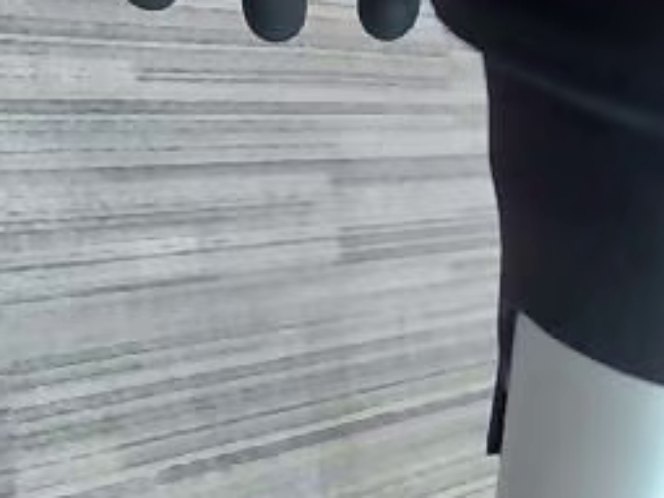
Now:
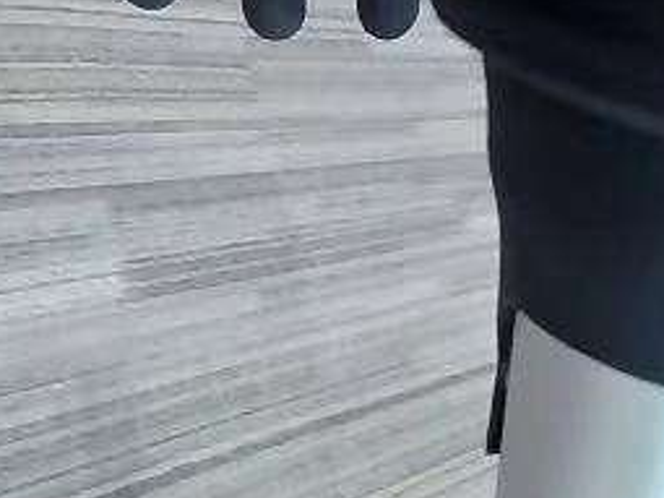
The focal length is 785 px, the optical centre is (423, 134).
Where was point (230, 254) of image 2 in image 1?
[425, 228]
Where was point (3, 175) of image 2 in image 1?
[250, 147]
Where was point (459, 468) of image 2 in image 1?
hidden
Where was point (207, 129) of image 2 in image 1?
[409, 114]
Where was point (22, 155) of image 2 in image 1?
[263, 130]
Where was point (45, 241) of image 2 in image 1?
[280, 206]
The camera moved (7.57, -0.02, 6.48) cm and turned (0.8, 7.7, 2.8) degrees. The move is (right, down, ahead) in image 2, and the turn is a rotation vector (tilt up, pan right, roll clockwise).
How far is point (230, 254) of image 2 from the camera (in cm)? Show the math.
In image 1: (425, 228)
Lens distortion: small
Without the rotation = (425, 228) rotated by (-0.8, -7.7, -2.8) degrees = (324, 242)
Disparity in x = 324 − 230 = 94 px
Pixels from centre = 324 − 423 = -99 px
Depth = (focal length × move right − pixels from centre × move ahead) ÷ disparity = (785 × 7.57 − (-99) × 6.48) ÷ 94 = (5942.45 − (-641.52)) ÷ 94 = 6583.97 ÷ 94 = 70.0 cm
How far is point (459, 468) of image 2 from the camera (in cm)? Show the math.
In image 1: hidden, so can't triangulate
Estimated depth ≈ 81.8 cm
